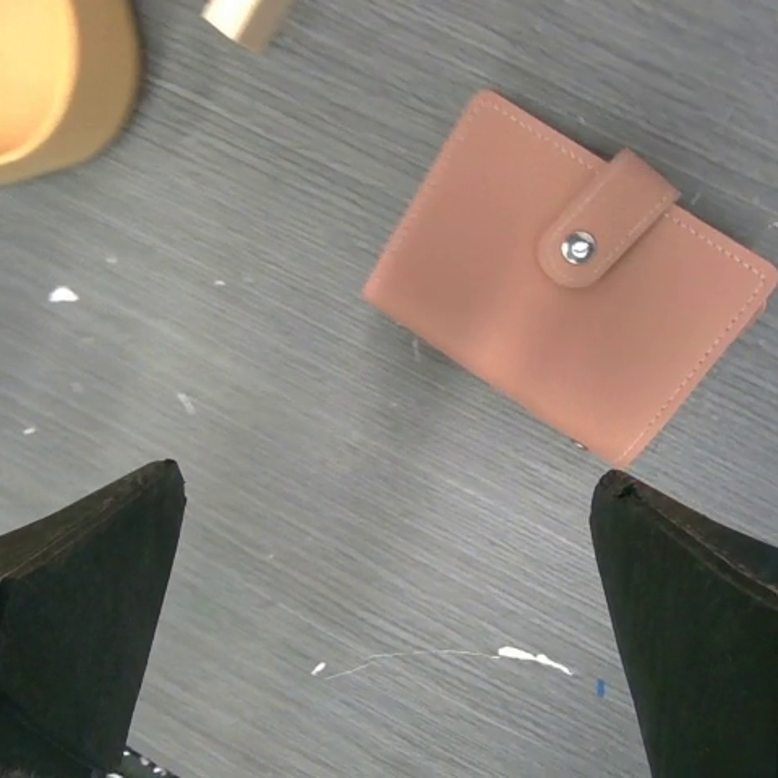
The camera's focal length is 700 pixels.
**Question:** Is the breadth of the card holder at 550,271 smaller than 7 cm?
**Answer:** No

